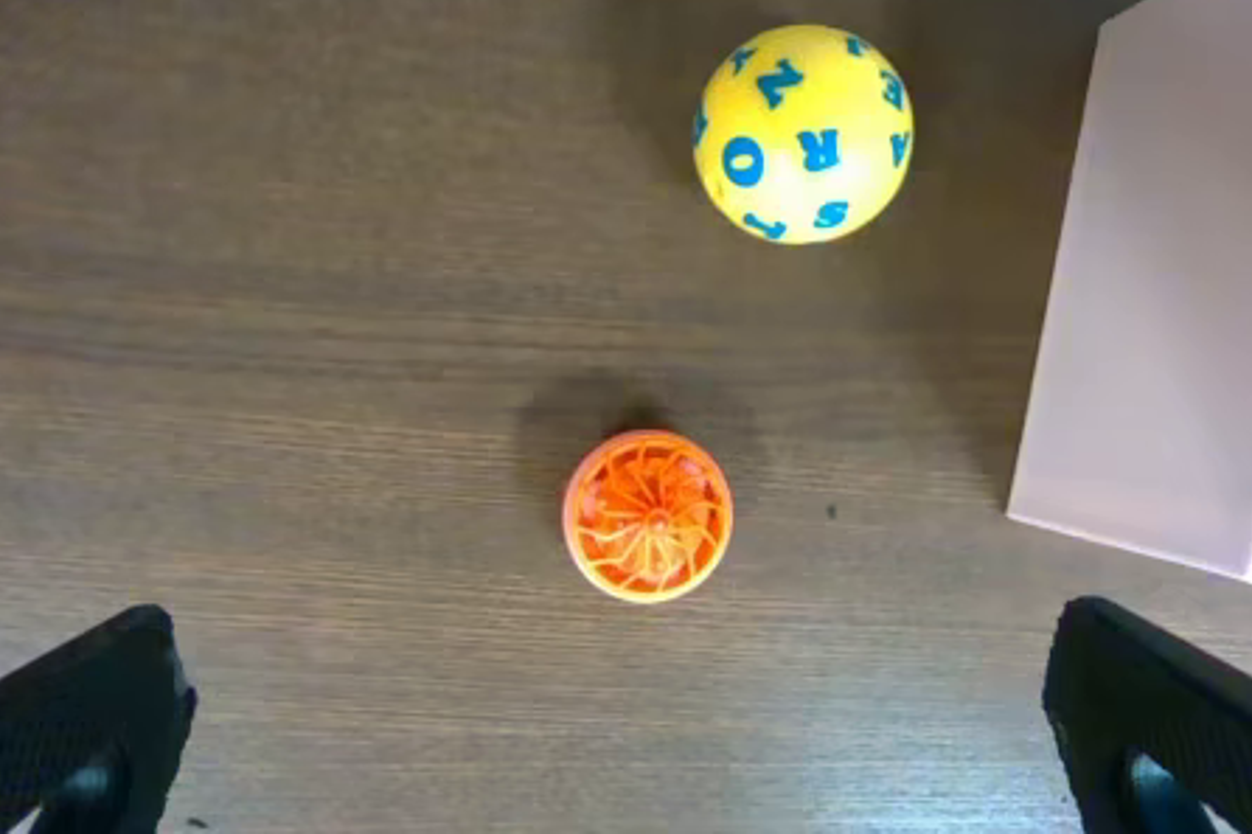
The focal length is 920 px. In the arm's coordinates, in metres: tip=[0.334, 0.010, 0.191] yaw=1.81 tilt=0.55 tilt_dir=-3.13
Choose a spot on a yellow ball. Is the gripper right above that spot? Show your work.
Yellow ball: pixel (801, 130)
Going straight down, the gripper lands at: (536, 485)
Gap right in the picture ≈ 0.068 m
Gap up in the picture ≈ 0.103 m
Picture right, in the arm's axes = (cos(yaw), sin(yaw)) = (cos(1.81), sin(1.81)) = (-0.237, 0.972)
Picture up, in the arm's axes = (-sin(yaw), cos(yaw)) = (-0.972, -0.237)
Move = gap right × picture right + gap up × picture up = 0.068 × (-0.237, 0.972) + 0.103 × (-0.972, -0.237) = (-0.116, 0.042) m
Target = tip + move = (0.334, 0.010) + (-0.116, 0.042) = (0.218, 0.052) m
Length of the move = √((-0.116)² + 0.042²) = 0.123 m
Lined up (within 0.02 m)? 0.123 ≥ 0.02, so no
